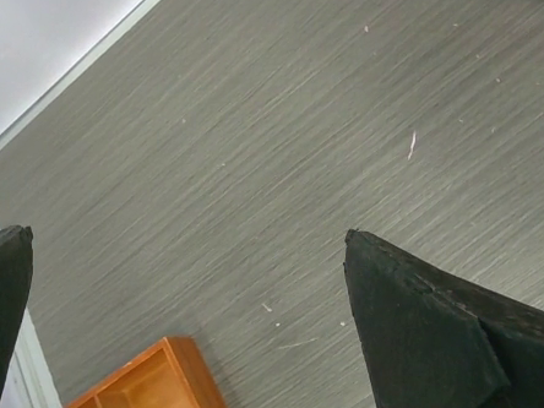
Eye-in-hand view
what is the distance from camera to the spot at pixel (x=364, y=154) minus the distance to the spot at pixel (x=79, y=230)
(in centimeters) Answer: -9.5
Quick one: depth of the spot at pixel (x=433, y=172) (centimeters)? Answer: 45.3
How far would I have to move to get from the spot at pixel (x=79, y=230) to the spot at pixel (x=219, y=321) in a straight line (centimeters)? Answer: 20.1
